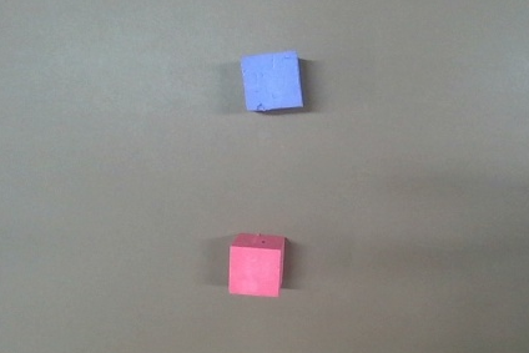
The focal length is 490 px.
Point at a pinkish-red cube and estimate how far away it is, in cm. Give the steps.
Position in the image: (255, 253)
Edge pixels: (253, 295), (258, 235)
Size in the image = √((258 - 253)² + (295 - 235)²) = 60 px
Actual size ≈ 7.3 cm
Distance = focal length · actual size / size in the image = 490 · 7.3 / 60 = 59.6 cm
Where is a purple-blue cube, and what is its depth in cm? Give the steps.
Position in the image: (271, 75)
Edge pixels: (244, 84), (300, 79)
Size in the image = √((300 - 244)² + (84 - 79)²) = 56 px
Actual size ≈ 6.1 cm
Distance = focal length · actual size / size in the image = 490 · 6.1 / 56 = 53.4 cm
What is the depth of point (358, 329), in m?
0.645
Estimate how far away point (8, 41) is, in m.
0.576
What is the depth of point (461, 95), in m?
0.586
